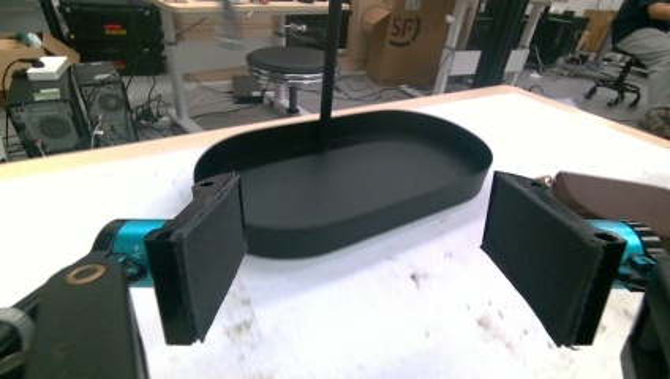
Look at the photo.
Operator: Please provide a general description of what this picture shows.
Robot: A robotic gripper with two black jaws faces a black oval tray on a white table, with a cluttered workspace containing computers, a stool and a cardboard box in the background.
Operator: Determine the distance from the surface at (443, 362) to the thin black upright rod seen at (331, 71).
Robot: 26.0 centimeters
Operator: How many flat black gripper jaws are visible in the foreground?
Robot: Two
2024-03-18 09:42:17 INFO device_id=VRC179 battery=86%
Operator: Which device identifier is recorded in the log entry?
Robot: VRC179
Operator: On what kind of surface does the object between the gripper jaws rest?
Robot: A white tabletop
